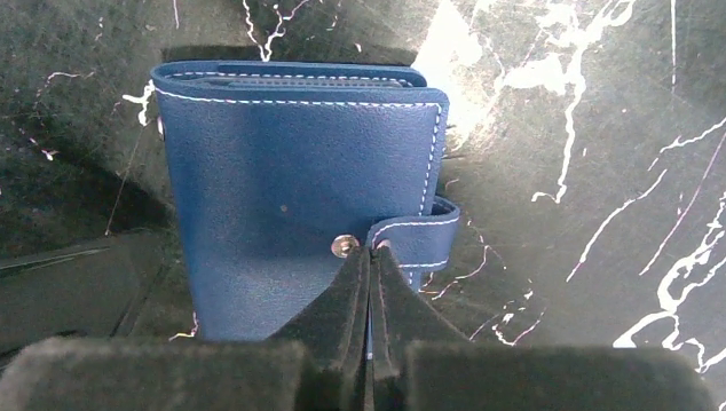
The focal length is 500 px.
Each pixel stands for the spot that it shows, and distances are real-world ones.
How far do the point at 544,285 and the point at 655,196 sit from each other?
0.052m

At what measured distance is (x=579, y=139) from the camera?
156 millimetres

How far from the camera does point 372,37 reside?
0.135 metres

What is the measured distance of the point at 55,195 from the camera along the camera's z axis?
6.16 inches

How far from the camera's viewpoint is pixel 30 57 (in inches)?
5.22

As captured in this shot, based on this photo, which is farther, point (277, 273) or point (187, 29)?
point (277, 273)

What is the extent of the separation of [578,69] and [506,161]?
35 millimetres

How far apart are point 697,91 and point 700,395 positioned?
151 mm

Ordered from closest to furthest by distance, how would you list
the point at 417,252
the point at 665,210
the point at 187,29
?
1. the point at 187,29
2. the point at 417,252
3. the point at 665,210

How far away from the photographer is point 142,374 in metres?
0.033

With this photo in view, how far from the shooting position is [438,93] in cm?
12.7

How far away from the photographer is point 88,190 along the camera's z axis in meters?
0.156

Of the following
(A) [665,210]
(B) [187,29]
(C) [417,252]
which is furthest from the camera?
(A) [665,210]

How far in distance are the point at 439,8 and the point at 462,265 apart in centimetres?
9.3

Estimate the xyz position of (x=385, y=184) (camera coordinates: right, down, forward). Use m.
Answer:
(0.006, -0.006, 0.139)

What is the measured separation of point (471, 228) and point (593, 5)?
0.261 ft

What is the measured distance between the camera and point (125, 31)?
0.427 feet

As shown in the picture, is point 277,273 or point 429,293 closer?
point 277,273

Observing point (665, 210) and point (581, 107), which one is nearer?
point (581, 107)

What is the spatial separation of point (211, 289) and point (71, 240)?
5.1 centimetres

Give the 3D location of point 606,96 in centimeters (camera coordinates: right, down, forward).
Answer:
(7.4, -3.3, 14.8)

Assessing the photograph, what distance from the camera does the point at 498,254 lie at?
0.595ft

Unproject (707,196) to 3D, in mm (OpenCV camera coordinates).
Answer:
(123, -3, 172)
